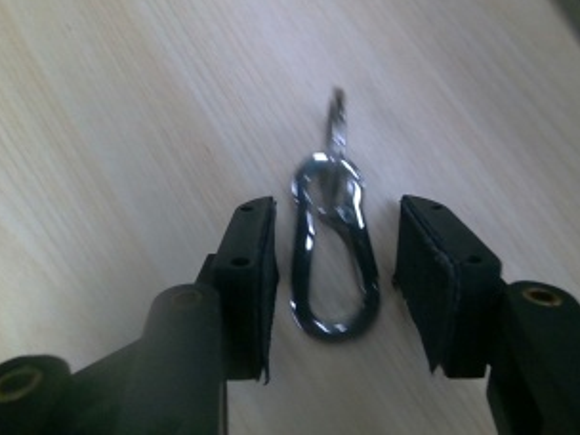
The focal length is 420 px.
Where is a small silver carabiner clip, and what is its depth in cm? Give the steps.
Position in the image: (325, 168)
Endpoints: (334, 90), (334, 340)
Apparent size = 340 - 90 = 250 px
Actual size ≈ 6.8 cm
Distance = focal length · actual size / apparent size = 420 · 6.8 / 250 = 11.4 cm
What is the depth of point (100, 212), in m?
0.12
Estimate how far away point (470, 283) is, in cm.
6.9
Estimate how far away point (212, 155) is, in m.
0.12
